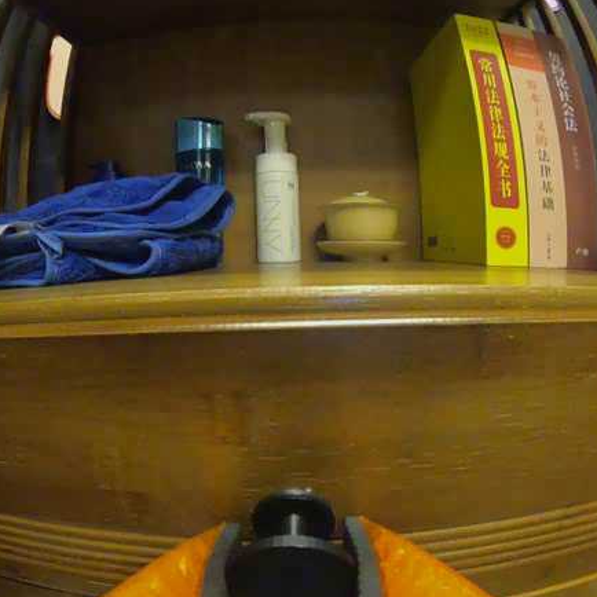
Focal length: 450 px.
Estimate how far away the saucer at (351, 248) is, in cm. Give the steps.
Actual span ≈ 7.4 cm
Edge pixels: (322, 250), (398, 250)
Apparent span = 398 − 322 = 76 px
Distance = focal length × actual span / apparent span = 450 × 7.4 / 76 = 43.8 cm
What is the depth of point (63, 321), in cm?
12.6
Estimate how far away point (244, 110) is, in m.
0.46
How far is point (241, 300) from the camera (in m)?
0.12
